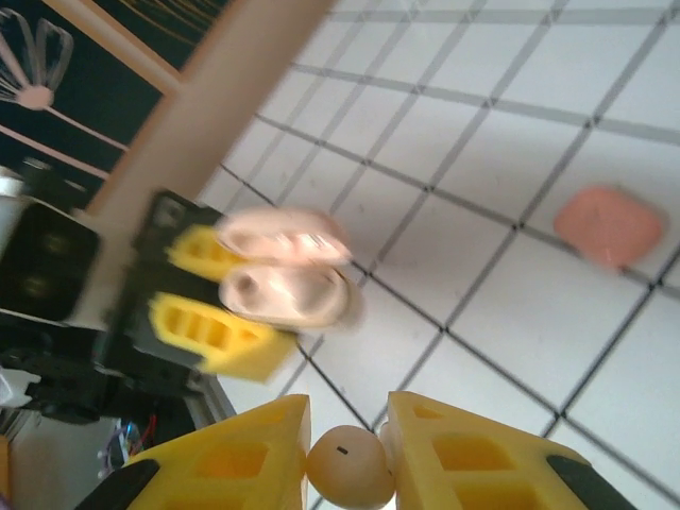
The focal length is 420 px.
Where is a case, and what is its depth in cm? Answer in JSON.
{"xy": [288, 296], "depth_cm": 14.6}
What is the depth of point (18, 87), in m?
0.572
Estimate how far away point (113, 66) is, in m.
0.623
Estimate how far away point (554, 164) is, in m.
0.332
